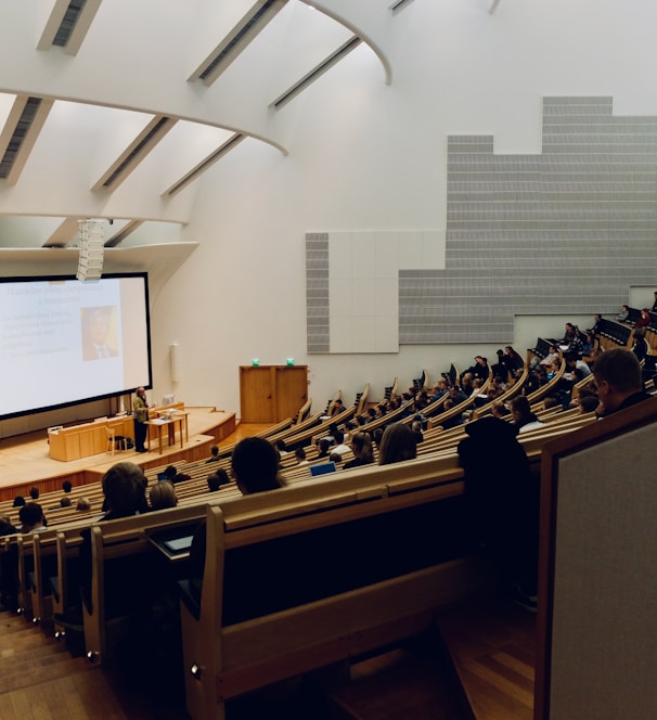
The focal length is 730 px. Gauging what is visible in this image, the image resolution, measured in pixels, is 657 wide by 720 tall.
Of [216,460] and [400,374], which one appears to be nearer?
[216,460]

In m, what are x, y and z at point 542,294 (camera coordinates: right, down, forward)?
(4.20, -1.29, 14.36)

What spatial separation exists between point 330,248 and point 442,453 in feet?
37.8

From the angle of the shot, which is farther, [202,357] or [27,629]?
[202,357]

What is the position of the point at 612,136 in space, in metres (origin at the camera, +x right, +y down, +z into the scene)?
(5.41, -4.27, 13.96)

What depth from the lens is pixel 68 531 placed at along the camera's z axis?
11.4 ft

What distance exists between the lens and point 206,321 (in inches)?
574

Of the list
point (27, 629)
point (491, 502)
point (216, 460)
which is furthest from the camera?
point (216, 460)

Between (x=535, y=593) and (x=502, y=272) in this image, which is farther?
(x=502, y=272)

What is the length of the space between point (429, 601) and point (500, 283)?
12.4m

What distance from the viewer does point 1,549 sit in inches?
206

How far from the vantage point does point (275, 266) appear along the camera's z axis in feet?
47.1

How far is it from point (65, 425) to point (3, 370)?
1.76 metres

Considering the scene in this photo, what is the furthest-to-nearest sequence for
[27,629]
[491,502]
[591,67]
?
1. [591,67]
2. [27,629]
3. [491,502]

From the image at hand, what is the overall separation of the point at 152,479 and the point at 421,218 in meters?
7.94

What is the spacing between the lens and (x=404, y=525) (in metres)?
2.62

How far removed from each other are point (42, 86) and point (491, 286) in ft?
30.6

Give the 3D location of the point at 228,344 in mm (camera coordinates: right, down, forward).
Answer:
(-1999, -313, 14578)

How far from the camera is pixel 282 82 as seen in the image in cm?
1153

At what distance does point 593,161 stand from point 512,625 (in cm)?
1323

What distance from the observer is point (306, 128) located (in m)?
13.9

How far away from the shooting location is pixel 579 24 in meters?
13.6

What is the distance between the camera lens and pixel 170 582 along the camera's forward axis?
2.88m
